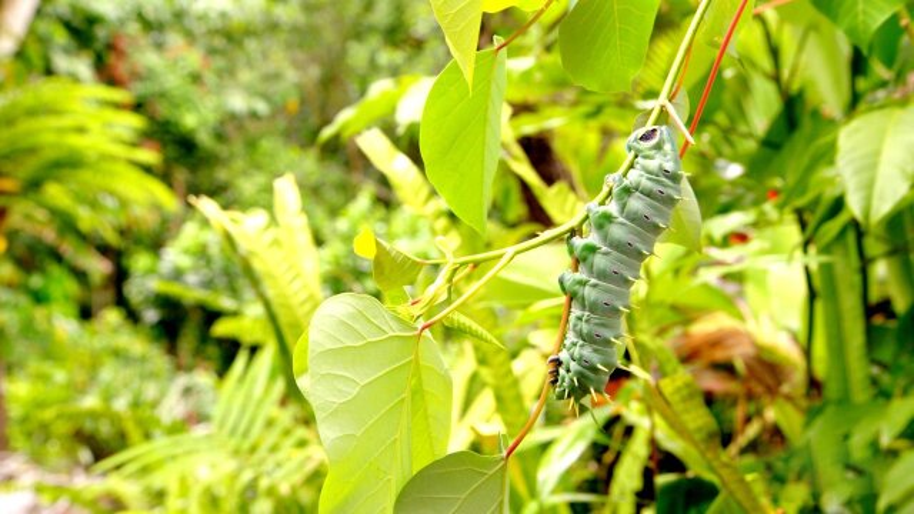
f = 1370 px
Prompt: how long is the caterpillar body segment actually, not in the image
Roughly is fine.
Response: About 0.10 metres.

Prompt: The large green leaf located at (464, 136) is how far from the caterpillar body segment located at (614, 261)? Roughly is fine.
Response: About 0.10 metres.

